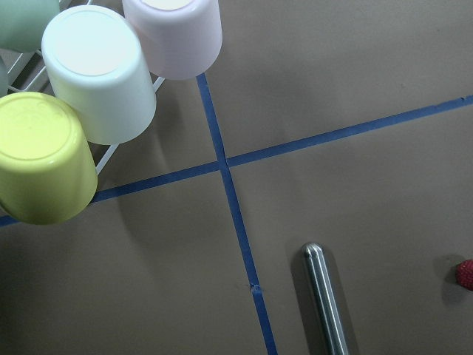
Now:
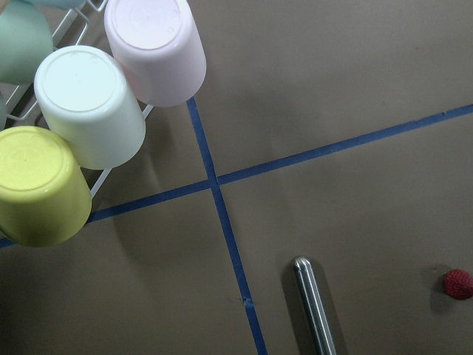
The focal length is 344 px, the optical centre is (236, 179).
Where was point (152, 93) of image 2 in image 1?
[166, 62]
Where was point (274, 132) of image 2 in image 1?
[288, 113]
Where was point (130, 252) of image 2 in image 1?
[134, 234]
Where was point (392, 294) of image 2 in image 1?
[404, 284]
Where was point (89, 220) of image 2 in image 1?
[93, 200]
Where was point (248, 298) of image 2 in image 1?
[256, 284]
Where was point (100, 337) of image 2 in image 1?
[101, 321]
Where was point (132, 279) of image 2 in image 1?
[136, 263]
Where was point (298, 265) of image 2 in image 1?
[309, 252]
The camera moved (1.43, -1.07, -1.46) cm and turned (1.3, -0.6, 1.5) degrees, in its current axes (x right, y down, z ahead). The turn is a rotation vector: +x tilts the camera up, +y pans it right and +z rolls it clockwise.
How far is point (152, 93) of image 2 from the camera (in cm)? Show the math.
In image 1: (166, 62)
Lens distortion: small
With the camera's turn undone = (166, 62) rotated by (-1.3, 0.6, -1.5) degrees = (167, 73)
Parallax in y = 73 - 93 = -20 px
Pixels from centre = 73 - 179 = -106 px
Depth = (focal length * move down - pixels from centre * move ahead) / parallax = (344 * (-1.07) - (-106) * (-1.46)) / (-20) = (-368.08 - 154.76) / (-20) = -522.84 / (-20) = 26.1 cm
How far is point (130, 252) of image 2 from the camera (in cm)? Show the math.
In image 1: (134, 234)
Lens distortion: small
With the camera's turn undone = (134, 234) rotated by (-1.3, 0.6, -1.5) degrees = (139, 244)
Parallax in x = 139 - 130 = 9 px, too small to triangulate
Depth by eye: about 37.0 cm
